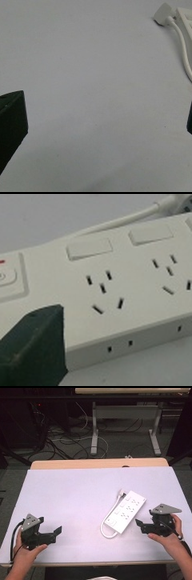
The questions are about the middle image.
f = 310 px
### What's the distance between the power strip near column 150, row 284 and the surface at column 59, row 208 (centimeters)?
As the crow flies, the power strip near column 150, row 284 to the surface at column 59, row 208 is 13.5 centimeters.

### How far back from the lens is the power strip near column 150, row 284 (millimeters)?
The estimated depth of the power strip near column 150, row 284 from the camera is 187 millimeters.

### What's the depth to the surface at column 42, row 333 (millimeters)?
From the viewpoint of this photo, the surface at column 42, row 333 is 83 millimeters away.

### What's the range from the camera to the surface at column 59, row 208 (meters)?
The depth of the surface at column 59, row 208 is 0.284 meters.

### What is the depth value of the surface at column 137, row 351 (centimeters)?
The distance from the camera to the surface at column 137, row 351 is 18.7 centimeters.

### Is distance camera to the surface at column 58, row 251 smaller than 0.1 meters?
No.

